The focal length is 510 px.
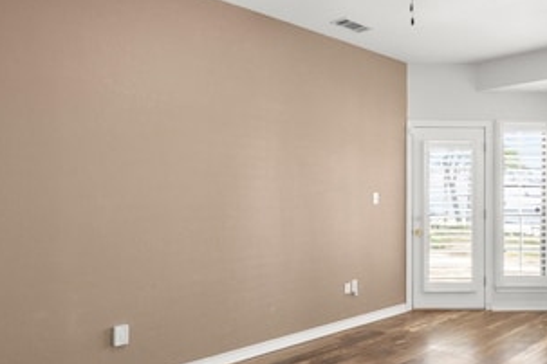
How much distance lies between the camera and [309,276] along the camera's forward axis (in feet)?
15.2

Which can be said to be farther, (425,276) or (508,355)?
(425,276)

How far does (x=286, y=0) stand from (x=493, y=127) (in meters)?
2.78

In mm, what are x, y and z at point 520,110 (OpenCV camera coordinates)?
(2766, -805, 5320)

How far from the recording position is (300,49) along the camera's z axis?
468 cm

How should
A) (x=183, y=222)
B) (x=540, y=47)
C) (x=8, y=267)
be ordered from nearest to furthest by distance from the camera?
(x=8, y=267) → (x=183, y=222) → (x=540, y=47)

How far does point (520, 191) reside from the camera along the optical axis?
17.3 ft

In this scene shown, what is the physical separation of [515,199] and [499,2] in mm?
2425

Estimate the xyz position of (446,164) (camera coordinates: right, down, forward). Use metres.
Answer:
(1.95, -0.19, 5.48)

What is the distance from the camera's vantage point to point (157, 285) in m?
3.79

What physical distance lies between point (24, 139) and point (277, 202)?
187 centimetres

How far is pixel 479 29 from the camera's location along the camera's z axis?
432 centimetres

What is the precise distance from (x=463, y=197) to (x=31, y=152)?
13.3ft

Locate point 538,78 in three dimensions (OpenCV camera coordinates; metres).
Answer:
(2.67, -1.05, 4.76)

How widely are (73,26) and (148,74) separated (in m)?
0.52

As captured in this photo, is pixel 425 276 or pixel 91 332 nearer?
pixel 91 332

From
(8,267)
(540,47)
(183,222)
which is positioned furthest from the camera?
(540,47)

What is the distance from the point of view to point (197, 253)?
397 centimetres

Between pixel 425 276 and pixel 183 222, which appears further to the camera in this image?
pixel 425 276

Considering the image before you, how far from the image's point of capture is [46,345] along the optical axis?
335 centimetres

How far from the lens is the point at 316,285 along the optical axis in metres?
4.68

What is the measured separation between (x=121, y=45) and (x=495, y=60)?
369 centimetres

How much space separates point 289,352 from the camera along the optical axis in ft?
14.0
